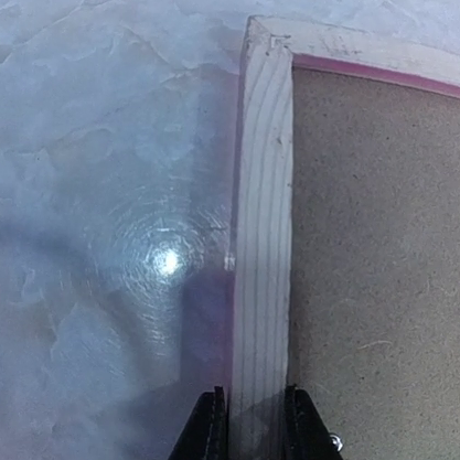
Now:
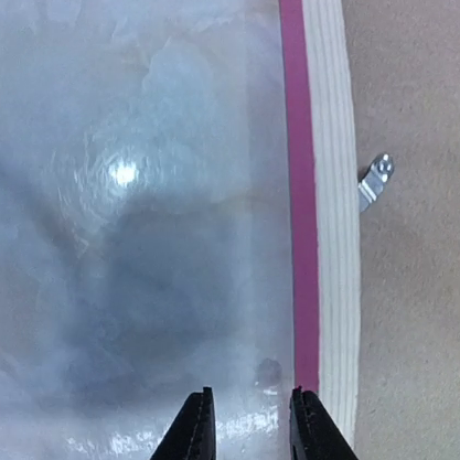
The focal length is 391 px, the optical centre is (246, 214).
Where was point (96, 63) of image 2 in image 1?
[8, 322]
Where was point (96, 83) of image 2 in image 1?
[8, 344]
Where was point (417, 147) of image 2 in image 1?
[374, 412]
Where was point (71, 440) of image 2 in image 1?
out of view
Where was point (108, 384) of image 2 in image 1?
out of view
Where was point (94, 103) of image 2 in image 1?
[7, 364]
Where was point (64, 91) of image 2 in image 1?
out of view
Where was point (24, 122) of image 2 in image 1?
out of view
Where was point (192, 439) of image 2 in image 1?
on the gripper
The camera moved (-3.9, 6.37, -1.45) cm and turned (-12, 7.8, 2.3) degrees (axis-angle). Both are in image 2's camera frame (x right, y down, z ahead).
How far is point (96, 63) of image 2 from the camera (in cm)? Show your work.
In image 1: (8, 322)
Lens distortion: too large to triangulate
Estimated depth: about 11.1 cm
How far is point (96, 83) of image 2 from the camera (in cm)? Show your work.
In image 1: (8, 344)
Lens distortion: too large to triangulate
Estimated depth: about 11.1 cm
